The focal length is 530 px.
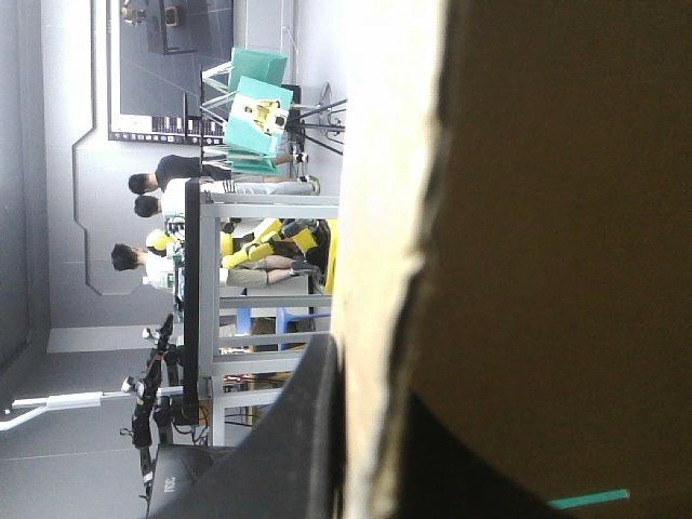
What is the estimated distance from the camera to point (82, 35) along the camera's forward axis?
5173 mm

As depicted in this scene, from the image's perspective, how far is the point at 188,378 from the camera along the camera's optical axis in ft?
6.196

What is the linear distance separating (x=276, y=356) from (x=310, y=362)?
1.977 meters

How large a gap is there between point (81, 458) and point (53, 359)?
1.924 m

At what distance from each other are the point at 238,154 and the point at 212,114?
29.6cm

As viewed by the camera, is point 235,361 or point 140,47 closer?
point 235,361

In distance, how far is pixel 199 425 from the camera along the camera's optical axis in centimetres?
200.7

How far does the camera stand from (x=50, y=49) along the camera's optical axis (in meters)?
5.184

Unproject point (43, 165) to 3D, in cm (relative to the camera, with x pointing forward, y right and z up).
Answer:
(541.4, -298.3, 67.4)

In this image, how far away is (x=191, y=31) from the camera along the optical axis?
5.273m

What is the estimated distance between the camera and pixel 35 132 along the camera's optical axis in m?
5.289

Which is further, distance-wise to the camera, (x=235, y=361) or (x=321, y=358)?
(x=235, y=361)

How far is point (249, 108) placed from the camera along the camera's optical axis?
3234 mm

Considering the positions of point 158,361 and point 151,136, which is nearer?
point 158,361

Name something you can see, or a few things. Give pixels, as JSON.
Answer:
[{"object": "board", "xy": [541, 215]}]

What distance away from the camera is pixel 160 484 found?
1.521m

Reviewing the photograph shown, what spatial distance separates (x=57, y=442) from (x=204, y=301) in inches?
126.83

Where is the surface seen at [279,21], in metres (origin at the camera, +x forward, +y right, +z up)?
(5.279, -0.609, 2.084)
